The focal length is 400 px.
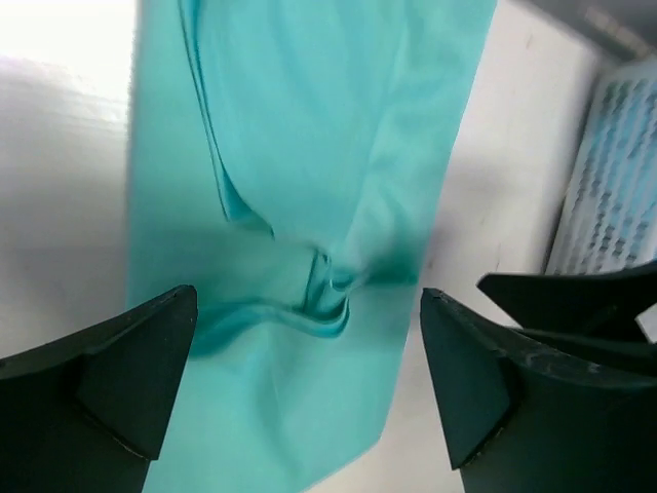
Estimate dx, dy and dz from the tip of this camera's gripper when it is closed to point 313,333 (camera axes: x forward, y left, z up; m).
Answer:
(0.137, 0.000, -0.042)

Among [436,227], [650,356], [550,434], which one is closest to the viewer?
[550,434]

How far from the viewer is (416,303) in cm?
35.6

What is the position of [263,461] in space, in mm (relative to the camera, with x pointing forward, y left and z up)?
(299, 43, -158)

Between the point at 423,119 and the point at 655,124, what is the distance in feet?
0.813

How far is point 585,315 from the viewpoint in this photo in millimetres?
250

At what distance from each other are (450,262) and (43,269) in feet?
1.002

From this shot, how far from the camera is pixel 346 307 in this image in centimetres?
28.5

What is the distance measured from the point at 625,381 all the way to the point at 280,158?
0.655 ft

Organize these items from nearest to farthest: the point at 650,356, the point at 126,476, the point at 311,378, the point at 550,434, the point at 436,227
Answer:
the point at 550,434
the point at 126,476
the point at 650,356
the point at 311,378
the point at 436,227

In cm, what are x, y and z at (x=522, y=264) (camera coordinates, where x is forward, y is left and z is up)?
(44.7, -22.4, -1.6)

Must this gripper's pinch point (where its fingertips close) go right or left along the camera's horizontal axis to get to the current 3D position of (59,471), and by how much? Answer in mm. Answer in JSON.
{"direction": "left", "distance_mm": 45}

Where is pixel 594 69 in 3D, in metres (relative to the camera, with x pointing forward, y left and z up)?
(0.407, -0.280, 0.185)

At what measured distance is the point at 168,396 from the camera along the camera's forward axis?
12.7 centimetres

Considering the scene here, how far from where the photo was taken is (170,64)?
18.7 cm

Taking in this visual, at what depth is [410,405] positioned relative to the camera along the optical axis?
0.403m

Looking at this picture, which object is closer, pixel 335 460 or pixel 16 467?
pixel 16 467

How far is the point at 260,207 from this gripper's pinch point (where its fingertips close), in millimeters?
97

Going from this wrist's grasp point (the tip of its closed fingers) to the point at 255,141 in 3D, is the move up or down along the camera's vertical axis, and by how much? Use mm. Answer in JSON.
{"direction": "up", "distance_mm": 77}

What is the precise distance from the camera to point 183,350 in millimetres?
140

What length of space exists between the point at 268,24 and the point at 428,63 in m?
0.125

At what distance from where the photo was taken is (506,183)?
1.248 feet

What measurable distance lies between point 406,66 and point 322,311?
0.174m

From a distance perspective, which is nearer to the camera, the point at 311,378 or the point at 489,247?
the point at 311,378

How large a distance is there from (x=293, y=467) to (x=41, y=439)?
28.5cm

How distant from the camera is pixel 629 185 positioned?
387mm

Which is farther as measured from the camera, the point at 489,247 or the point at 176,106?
the point at 489,247
